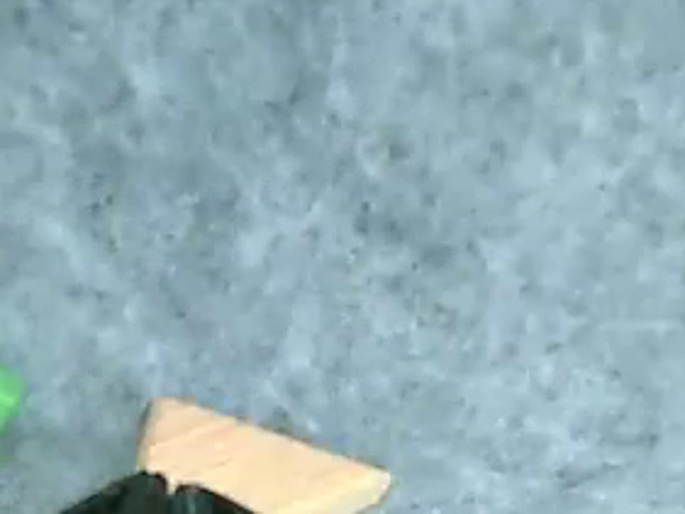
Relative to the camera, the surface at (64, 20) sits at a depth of 13.1 cm.
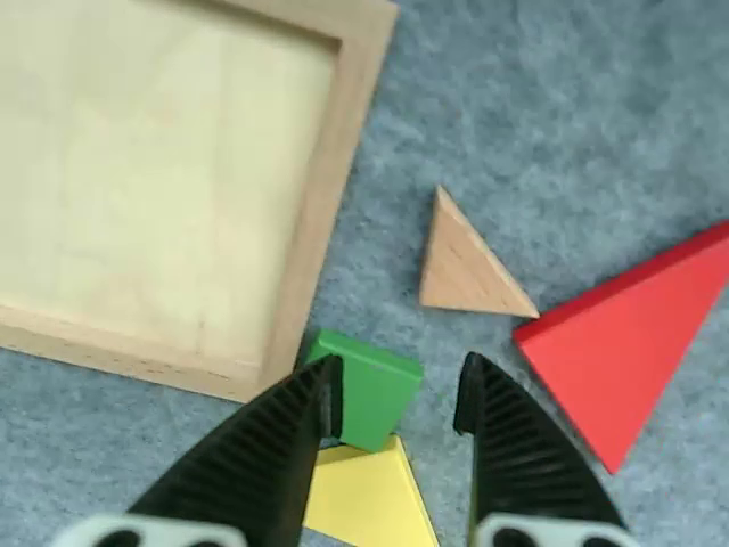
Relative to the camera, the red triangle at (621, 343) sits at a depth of 14.7 cm.
